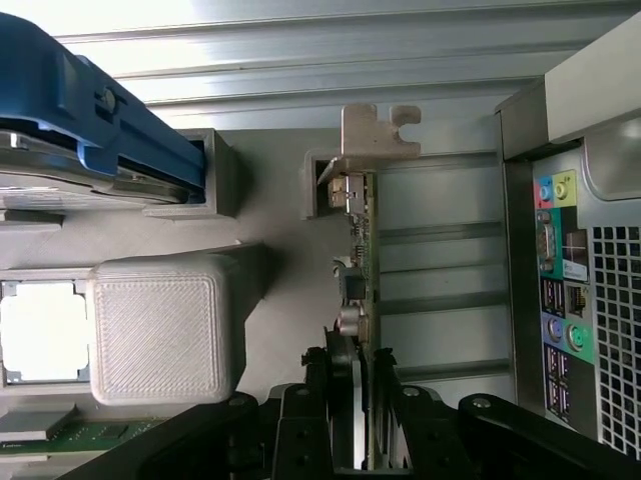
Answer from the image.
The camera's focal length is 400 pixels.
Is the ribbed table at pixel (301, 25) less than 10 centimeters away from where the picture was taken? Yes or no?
No.

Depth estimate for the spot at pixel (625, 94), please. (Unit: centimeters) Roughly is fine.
The camera is 13 centimeters from the spot at pixel (625, 94).

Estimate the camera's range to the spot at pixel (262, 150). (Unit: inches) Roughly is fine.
About 8 inches from the camera.

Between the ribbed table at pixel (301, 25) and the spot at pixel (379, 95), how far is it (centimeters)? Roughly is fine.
roughly 6 centimeters

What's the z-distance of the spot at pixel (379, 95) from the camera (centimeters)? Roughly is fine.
About 22 centimeters from the camera.

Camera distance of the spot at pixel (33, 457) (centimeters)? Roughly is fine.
Maybe 19 centimeters.

